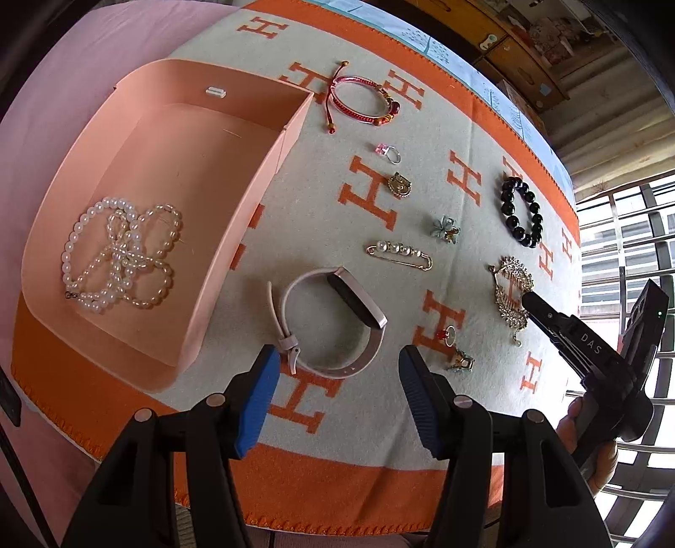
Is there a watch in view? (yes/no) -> yes
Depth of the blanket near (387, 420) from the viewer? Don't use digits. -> seventeen centimetres
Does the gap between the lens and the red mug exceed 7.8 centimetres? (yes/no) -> red mug not found
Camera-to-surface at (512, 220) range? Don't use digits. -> twenty-two centimetres
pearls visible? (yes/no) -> yes
